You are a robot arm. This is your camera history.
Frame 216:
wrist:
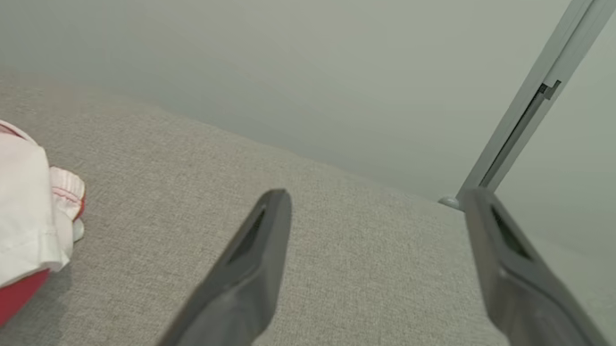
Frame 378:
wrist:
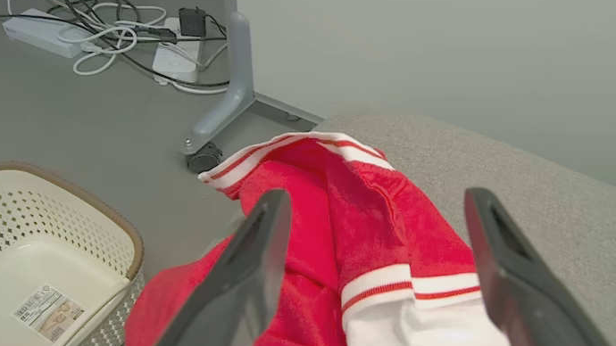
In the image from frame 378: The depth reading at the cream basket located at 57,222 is 75.2 cm.
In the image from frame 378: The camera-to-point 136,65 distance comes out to 113.3 cm.
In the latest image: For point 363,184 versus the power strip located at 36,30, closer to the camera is point 363,184.
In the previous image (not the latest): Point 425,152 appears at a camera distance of 73.6 cm.
